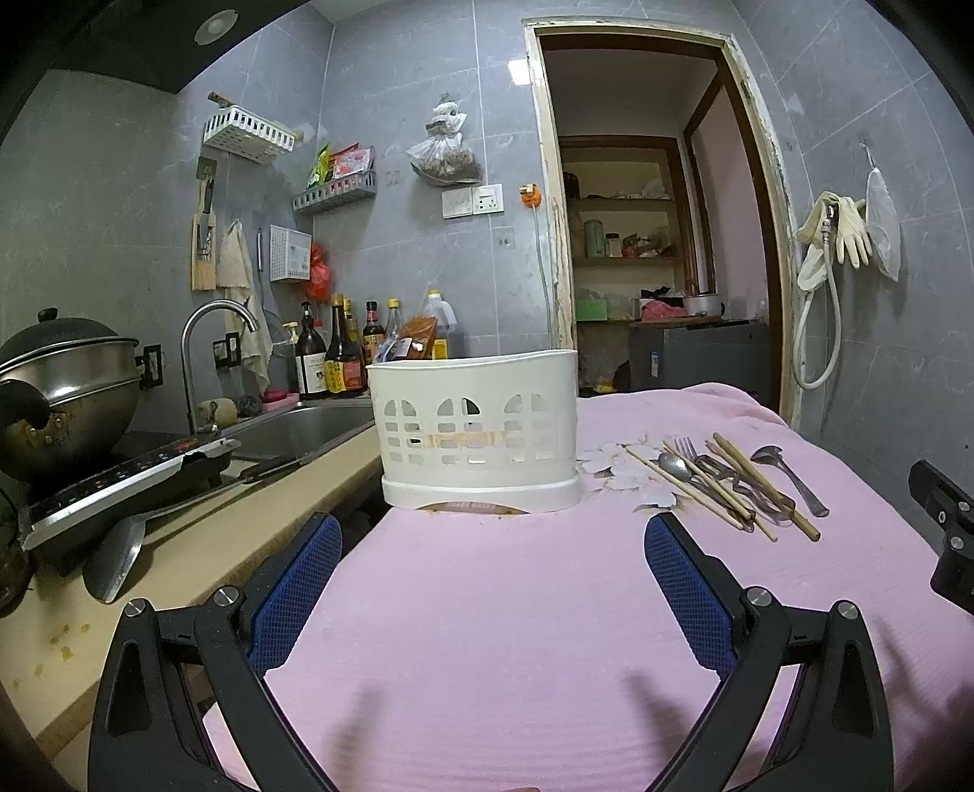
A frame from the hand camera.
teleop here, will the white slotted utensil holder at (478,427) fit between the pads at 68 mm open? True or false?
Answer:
false
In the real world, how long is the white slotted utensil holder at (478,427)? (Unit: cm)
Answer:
17.4 cm
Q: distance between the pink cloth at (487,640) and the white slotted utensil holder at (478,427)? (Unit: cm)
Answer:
16.8 cm
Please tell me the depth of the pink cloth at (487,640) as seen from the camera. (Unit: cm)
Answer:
16.5 cm
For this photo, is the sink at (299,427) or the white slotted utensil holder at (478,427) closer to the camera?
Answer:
the white slotted utensil holder
